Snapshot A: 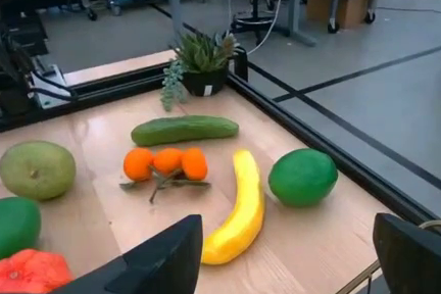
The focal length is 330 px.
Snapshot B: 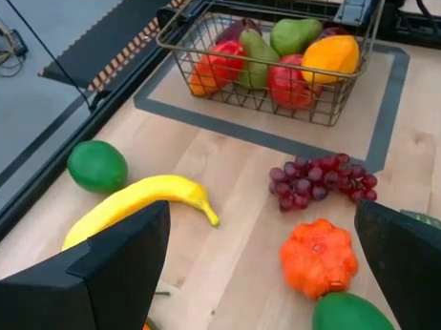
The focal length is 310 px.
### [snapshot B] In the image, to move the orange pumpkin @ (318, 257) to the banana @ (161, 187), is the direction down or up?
up

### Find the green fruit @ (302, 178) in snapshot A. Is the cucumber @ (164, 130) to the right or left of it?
left

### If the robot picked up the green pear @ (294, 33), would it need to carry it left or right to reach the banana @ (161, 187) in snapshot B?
left

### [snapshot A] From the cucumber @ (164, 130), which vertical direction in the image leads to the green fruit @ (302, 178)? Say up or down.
down

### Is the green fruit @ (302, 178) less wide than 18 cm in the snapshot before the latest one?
Yes.

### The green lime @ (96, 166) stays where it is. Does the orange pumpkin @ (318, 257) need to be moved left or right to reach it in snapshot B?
left

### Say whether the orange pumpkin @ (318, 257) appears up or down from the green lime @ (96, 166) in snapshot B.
down

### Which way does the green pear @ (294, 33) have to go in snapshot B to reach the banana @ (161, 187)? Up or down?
down

